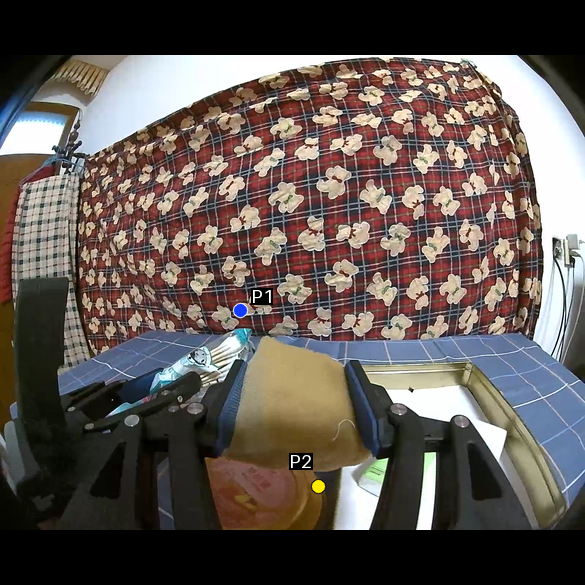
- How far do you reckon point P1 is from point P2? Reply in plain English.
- My estimate is 46 cm.
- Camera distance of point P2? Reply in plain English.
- 13 cm or so.
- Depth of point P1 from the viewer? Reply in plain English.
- The depth is 55 cm.
